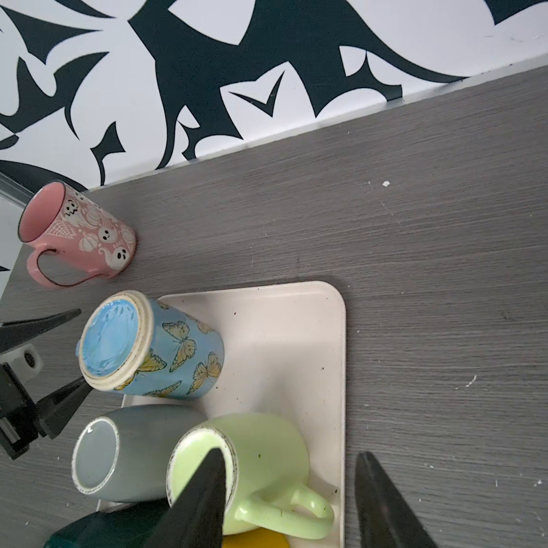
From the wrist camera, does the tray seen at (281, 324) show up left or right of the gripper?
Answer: Left.
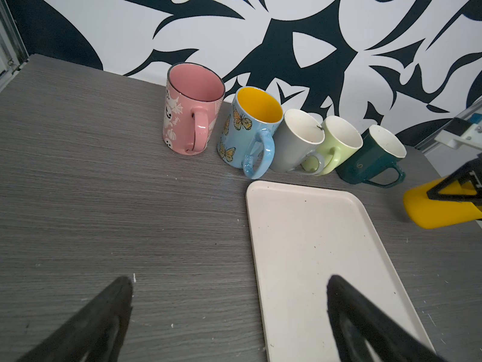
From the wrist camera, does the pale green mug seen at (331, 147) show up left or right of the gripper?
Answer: Right.
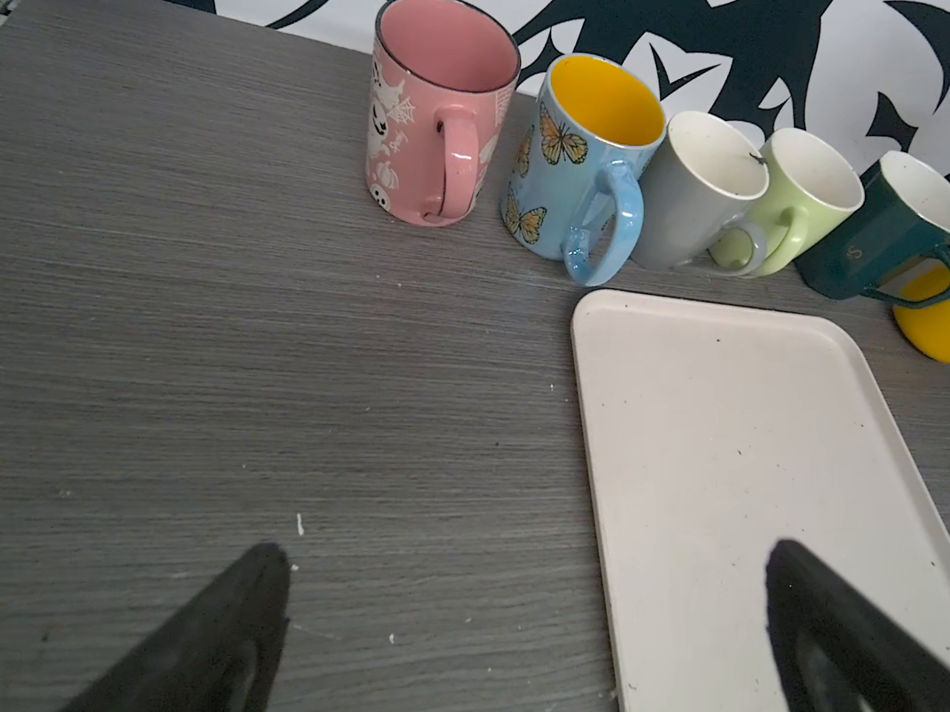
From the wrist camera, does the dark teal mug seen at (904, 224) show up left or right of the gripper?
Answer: Right.
